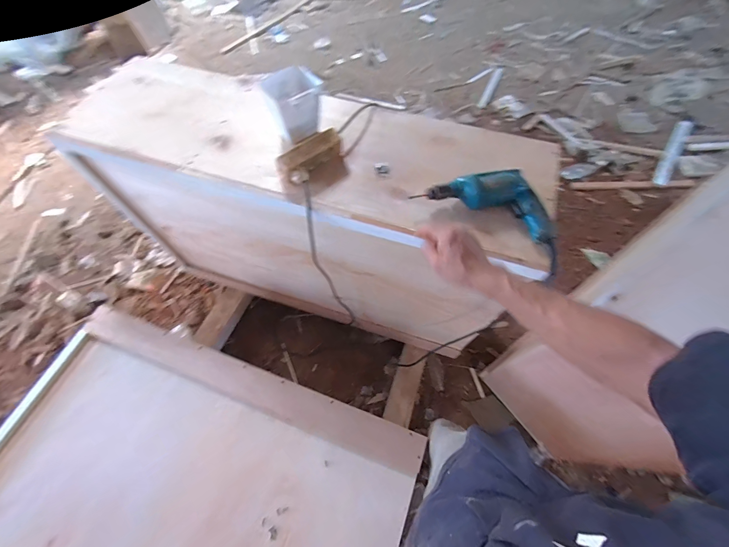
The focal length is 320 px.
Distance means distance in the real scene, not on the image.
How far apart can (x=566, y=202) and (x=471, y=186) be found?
1244mm

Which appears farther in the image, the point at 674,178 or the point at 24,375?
the point at 674,178

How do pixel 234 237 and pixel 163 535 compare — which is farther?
pixel 234 237

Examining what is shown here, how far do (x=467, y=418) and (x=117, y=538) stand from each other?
109.3 centimetres

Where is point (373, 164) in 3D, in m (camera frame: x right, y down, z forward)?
(0.020, -0.258, 0.750)

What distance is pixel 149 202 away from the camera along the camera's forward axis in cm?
98.5

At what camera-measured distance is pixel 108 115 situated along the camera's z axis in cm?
82.5

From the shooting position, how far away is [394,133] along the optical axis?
2.644 feet

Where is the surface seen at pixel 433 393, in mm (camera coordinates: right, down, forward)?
(275, 481, 1273)

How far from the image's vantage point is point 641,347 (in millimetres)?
353

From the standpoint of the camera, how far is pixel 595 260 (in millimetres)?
1533

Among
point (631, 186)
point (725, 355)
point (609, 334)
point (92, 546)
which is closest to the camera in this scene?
point (725, 355)

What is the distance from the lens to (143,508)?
2.489 ft

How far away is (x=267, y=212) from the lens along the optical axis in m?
0.78

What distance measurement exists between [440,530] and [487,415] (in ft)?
2.96

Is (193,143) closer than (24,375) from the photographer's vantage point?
Yes

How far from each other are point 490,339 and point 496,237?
0.82m

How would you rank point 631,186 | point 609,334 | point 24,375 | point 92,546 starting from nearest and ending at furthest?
point 609,334, point 92,546, point 24,375, point 631,186

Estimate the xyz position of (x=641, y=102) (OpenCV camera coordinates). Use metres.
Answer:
(1.756, -1.084, 2.017)

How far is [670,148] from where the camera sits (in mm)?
1809

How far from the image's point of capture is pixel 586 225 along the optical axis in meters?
1.57

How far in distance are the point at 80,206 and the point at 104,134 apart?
4.230 feet

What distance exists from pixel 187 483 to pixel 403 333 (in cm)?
79.4
